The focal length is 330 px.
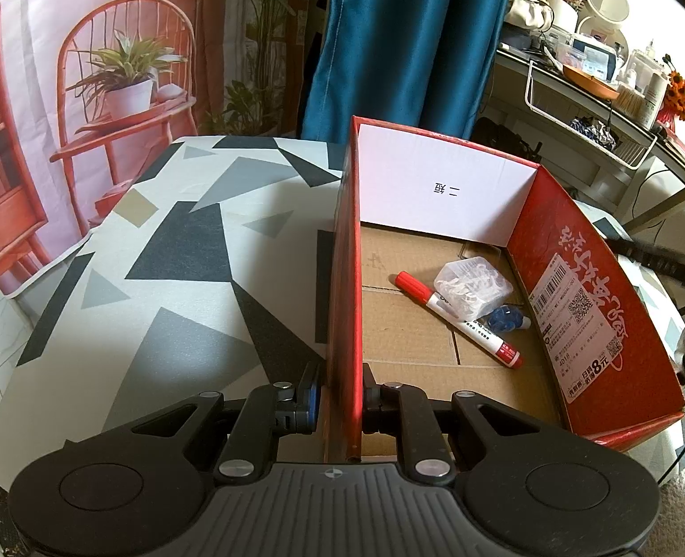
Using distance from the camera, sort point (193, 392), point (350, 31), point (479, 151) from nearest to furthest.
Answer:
point (193, 392) < point (479, 151) < point (350, 31)

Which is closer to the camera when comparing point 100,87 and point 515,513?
point 515,513

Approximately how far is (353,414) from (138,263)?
293 mm

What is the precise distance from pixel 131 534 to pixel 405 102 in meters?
0.605

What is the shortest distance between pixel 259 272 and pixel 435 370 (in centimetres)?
17.9

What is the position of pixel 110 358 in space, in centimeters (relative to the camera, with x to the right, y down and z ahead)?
(-18.7, 6.3, 21.6)

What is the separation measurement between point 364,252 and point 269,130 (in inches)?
40.41

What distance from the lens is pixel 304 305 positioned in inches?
11.27

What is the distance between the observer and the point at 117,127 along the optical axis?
65.5 cm

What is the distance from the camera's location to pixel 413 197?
35.1cm

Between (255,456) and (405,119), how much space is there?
59.0 cm

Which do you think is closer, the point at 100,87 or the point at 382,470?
the point at 382,470

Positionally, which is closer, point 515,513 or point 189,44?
point 515,513

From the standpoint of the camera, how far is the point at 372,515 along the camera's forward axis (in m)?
0.046

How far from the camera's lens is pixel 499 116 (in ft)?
3.584

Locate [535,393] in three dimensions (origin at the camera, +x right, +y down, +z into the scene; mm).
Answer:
(175, 102, 252)

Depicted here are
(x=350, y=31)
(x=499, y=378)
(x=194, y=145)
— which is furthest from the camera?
(x=194, y=145)

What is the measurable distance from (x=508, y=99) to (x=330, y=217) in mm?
1125

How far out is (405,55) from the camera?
44.0cm

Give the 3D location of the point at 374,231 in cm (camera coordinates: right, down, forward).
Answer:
(3.6, -5.3, 37.1)

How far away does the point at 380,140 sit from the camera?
0.315 m

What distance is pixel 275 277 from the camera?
0.304 m

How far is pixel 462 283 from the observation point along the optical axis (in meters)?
0.306
